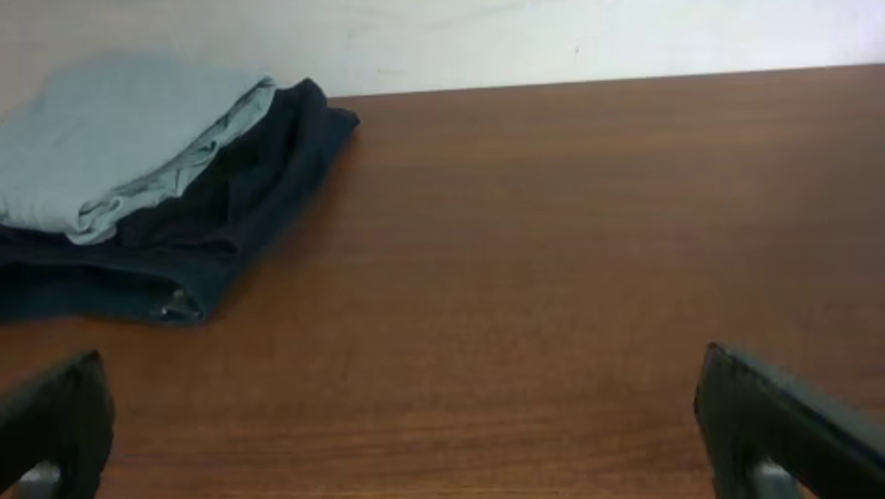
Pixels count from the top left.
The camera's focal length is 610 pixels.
How far is the grey garment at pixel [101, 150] from where the fingertips are in millimeters? Answer: About 383 millimeters straight-line.
